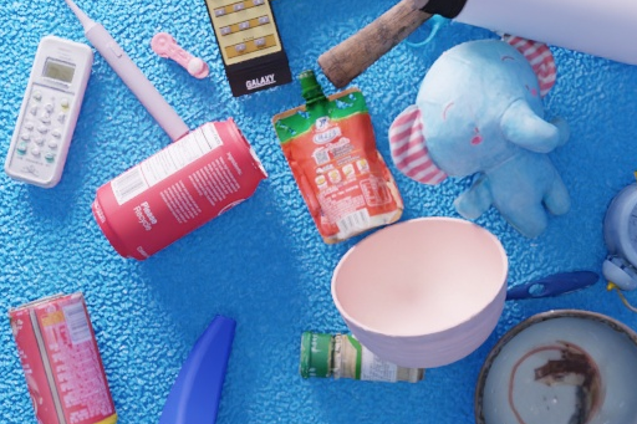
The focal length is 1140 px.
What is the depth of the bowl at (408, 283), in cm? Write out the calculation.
Opposite edges: (330, 292), (506, 292)
Real size across the line of sight: about 14.9 cm
Size in pixels = 506 - 330 = 176 px
Distance from the camera = focal length * real size / size in pixels = 1140 * 14.9 / 176 = 96.5 cm
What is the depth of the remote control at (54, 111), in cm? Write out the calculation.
Opposite edges: (69, 40), (28, 183)
Real size across the line of sight: about 13.4 cm
Size in pixels = sqrt((69 - 28)^2 + (183 - 40)^2) = 149 px
Distance from the camera = focal length * real size / size in pixels = 1140 * 13.4 / 149 = 102.5 cm
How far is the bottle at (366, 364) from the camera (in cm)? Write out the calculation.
Opposite edges: (299, 364), (424, 370)
Real size across the line of sight: about 11.0 cm
Size in pixels = sqrt((424 - 299)^2 + (370 - 364)^2) = 125 px
Distance from the camera = focal length * real size / size in pixels = 1140 * 11.0 / 125 = 100.3 cm
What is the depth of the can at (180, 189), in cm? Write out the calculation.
Opposite edges: (102, 233), (250, 145)
Real size across the line of sight: about 15.0 cm
Size in pixels = sqrt((250 - 102)^2 + (233 - 145)^2) = 172 px
Distance from the camera = focal length * real size / size in pixels = 1140 * 15.0 / 172 = 99.4 cm
